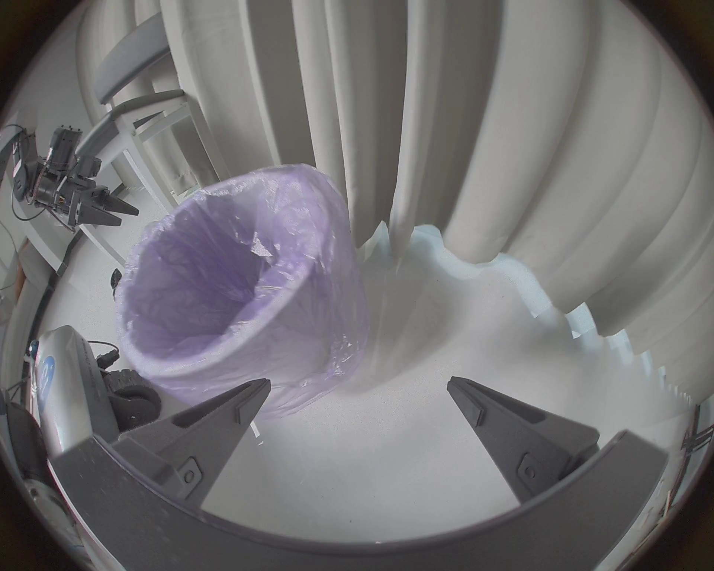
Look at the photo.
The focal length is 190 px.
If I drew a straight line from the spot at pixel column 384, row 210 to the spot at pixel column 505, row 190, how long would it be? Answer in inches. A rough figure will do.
10 inches

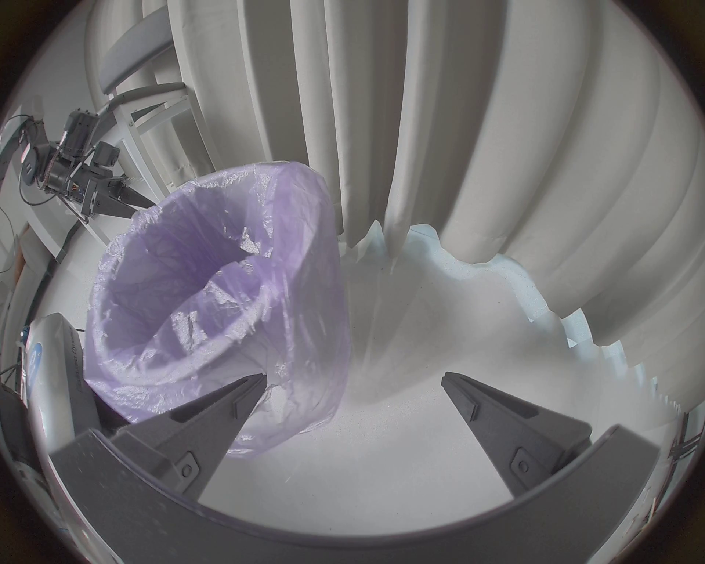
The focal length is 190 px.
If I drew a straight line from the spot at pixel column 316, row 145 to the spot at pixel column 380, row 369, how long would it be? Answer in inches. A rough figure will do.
14 inches

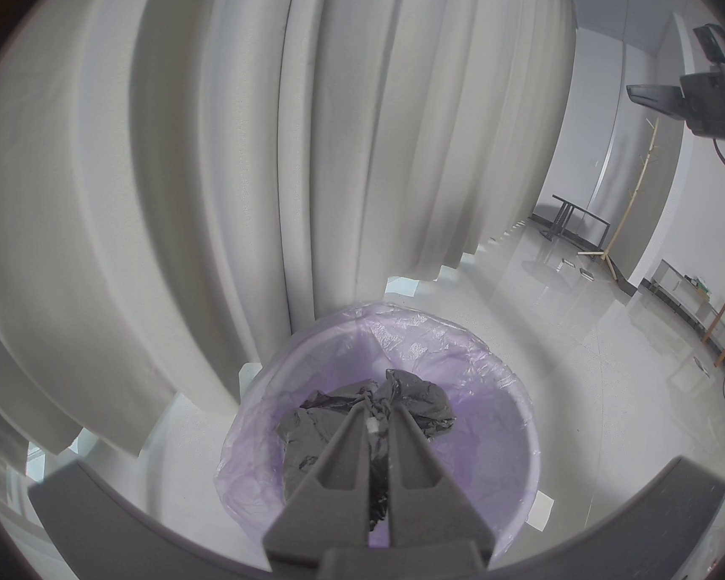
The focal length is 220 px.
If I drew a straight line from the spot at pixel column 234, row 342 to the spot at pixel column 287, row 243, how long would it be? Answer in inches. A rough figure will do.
8 inches

